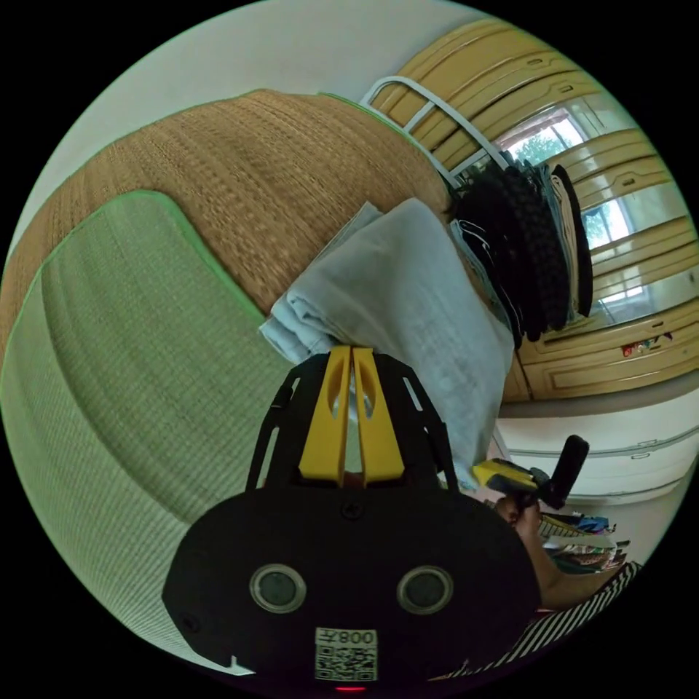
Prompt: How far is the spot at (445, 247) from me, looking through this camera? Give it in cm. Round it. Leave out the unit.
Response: 28

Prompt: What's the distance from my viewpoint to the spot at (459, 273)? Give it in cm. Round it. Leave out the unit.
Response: 30

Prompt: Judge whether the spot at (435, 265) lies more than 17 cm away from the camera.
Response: Yes

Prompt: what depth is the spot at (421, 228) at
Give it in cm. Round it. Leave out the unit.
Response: 26

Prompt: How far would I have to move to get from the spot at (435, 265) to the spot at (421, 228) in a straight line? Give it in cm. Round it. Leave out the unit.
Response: 6

